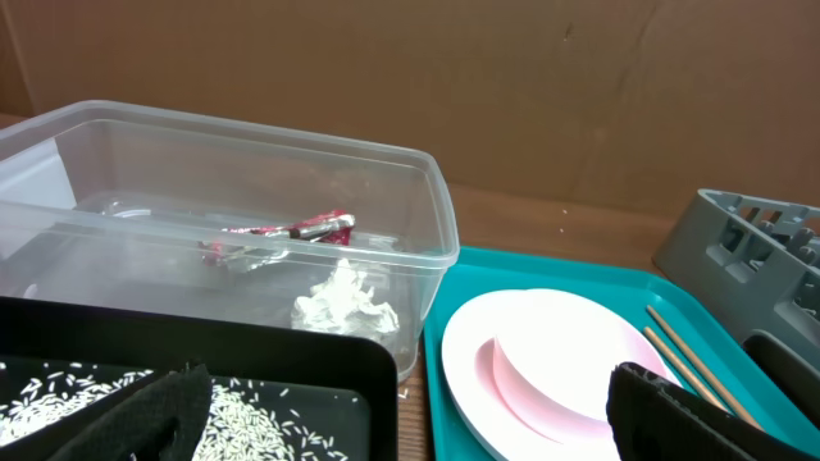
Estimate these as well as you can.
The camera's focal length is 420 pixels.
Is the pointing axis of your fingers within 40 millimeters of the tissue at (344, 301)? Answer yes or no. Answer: no
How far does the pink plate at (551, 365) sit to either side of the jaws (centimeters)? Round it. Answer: right: 11 centimeters
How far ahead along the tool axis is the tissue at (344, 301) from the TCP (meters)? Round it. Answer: approx. 0.15 meters
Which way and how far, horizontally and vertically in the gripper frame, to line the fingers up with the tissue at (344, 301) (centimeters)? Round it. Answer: left: 4 centimeters, then down: 9 centimeters
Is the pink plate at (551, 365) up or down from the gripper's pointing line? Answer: down
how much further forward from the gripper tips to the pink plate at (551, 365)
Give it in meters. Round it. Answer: approx. 0.17 meters
